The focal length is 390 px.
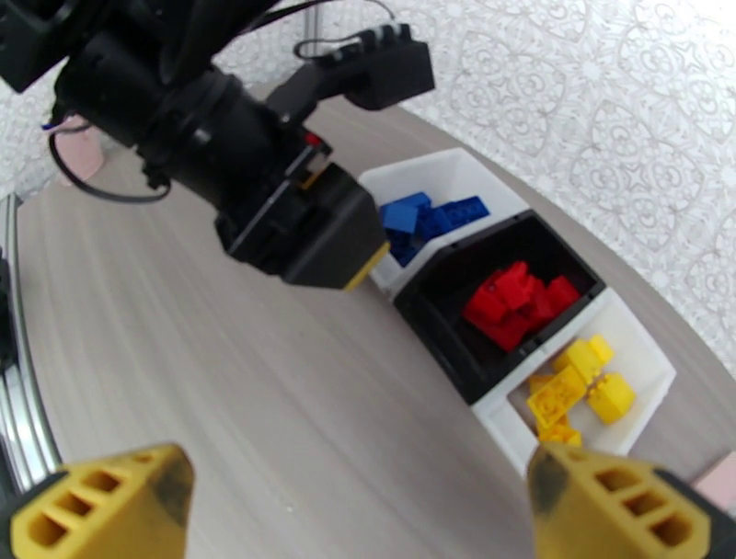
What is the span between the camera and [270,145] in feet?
0.539

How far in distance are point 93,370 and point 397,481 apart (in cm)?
31.0

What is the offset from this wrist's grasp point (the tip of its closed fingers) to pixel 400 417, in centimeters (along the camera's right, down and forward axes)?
(3.0, 6.6, 22.6)

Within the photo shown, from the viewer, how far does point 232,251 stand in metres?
0.159

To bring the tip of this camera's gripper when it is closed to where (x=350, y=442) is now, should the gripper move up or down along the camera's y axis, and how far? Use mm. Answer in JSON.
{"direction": "down", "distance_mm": 82}

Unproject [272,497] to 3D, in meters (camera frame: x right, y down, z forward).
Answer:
(-0.072, 0.169, 0.263)

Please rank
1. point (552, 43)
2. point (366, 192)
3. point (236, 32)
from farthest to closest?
1. point (552, 43)
2. point (366, 192)
3. point (236, 32)

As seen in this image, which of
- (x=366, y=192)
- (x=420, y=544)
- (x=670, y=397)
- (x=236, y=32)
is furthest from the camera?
(x=670, y=397)

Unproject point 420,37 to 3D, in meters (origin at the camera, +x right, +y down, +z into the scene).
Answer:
(0.102, -0.439, 0.571)

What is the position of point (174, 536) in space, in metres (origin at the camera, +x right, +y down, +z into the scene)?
(-0.049, 0.066, 0.073)

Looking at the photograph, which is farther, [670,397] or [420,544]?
[670,397]

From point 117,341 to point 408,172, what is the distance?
361mm

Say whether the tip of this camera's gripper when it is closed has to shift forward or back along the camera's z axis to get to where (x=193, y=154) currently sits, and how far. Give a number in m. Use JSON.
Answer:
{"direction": "forward", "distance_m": 0.056}

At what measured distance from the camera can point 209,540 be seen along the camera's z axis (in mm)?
232

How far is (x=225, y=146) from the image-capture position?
151 millimetres

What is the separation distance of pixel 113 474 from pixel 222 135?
0.443ft

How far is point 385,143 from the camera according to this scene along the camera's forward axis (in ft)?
1.876

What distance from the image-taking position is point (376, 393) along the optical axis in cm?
32.8

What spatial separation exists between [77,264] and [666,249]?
808 millimetres

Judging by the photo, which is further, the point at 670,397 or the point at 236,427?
the point at 670,397

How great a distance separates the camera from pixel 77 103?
0.110 meters

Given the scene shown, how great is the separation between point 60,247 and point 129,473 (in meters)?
0.493

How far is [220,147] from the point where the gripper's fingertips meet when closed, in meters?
0.139

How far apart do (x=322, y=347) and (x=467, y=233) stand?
0.171 metres

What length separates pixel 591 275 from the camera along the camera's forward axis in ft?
1.089

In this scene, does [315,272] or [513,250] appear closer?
[315,272]

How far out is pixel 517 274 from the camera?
0.322 meters
